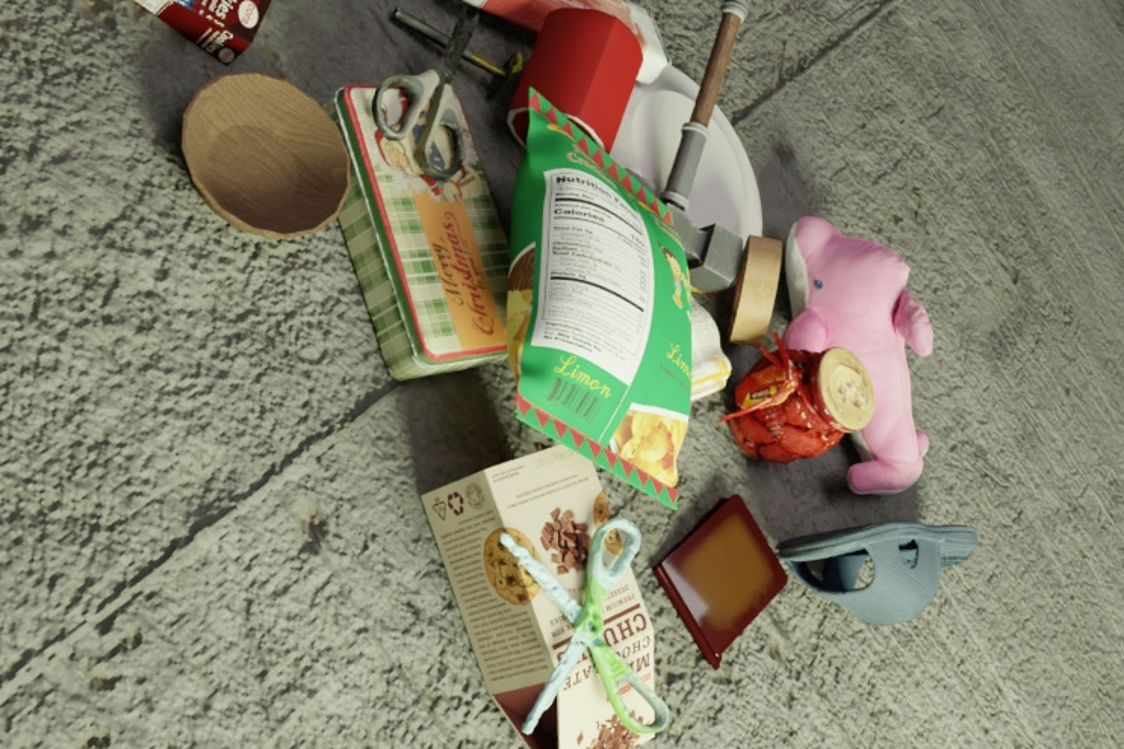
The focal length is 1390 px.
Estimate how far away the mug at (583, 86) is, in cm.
111.0
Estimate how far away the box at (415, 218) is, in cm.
97.6
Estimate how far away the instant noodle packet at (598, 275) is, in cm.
98.6
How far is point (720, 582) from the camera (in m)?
1.079
